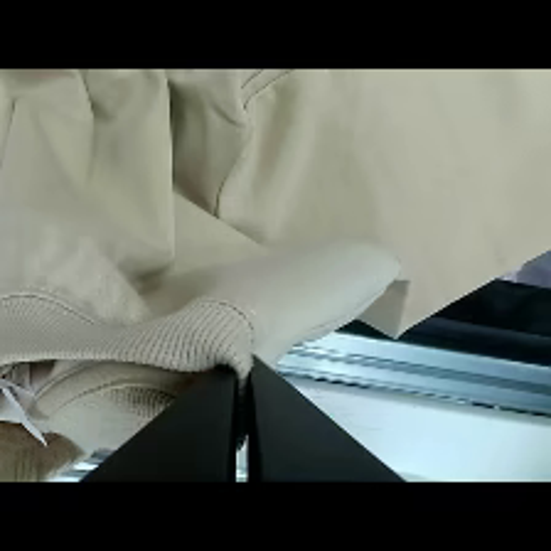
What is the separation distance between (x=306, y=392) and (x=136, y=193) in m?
0.196

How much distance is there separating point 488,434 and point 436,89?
0.259 meters

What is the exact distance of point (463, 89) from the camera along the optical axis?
36.4 cm

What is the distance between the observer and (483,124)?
0.373 metres

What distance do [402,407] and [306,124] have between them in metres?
0.221

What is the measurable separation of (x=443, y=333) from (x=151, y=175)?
24.0 cm

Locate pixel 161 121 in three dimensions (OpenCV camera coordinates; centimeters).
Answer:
(-4.4, -10.5, 32.2)

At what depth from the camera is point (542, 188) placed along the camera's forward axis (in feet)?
1.270

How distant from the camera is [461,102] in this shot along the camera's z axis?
367 mm

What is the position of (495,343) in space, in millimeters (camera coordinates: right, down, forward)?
(190, 28, 418)

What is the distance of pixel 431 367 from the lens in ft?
1.382

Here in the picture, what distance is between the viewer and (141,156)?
322 millimetres

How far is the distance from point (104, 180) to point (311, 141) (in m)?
0.133

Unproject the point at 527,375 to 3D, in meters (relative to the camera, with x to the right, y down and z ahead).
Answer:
(0.218, 0.053, 0.426)

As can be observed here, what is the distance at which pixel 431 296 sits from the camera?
39.1 centimetres

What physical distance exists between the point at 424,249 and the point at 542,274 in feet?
0.296

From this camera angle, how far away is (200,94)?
333mm

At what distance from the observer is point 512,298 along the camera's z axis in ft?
1.339
